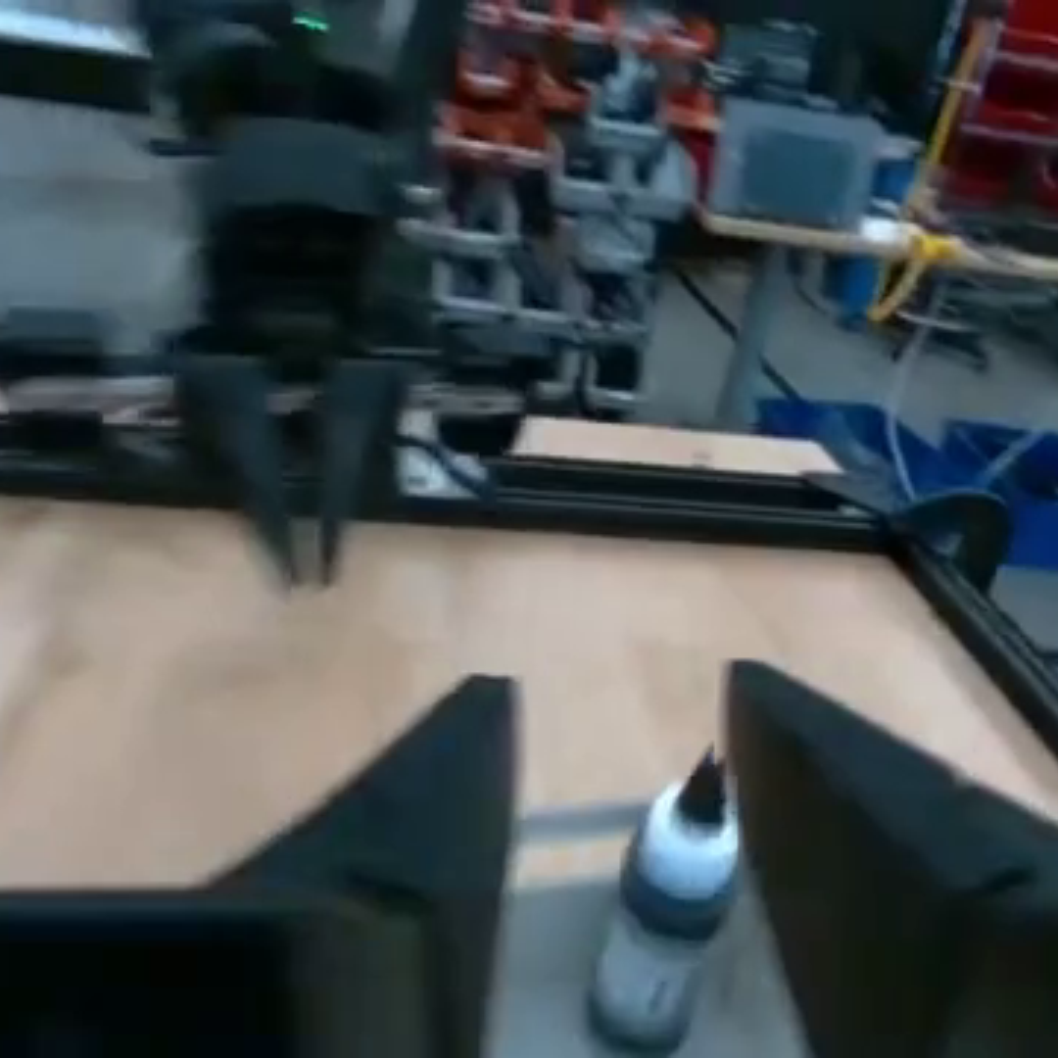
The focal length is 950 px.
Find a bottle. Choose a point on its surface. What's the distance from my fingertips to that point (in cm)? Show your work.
Where the fingertips would meet: pixel (623, 698), depth ~ 10.9 cm
Bottle: pixel (680, 862), depth ~ 27.1 cm
Forward = object depth - fingertip depth = 27.1 - 10.9 = 16.2 cm
Right of the fingertips ~ 3.2 cm
Down from the fingertips ~ 7.4 cm
Straight-line distance = sqrt(forward**2 + right**2 + down**2) = sqrt(16.2**2 + 3.2**2 + 7.4**2) = 18.1 cm
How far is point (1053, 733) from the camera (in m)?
0.484
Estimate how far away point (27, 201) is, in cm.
395.7
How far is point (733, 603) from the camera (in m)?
0.563
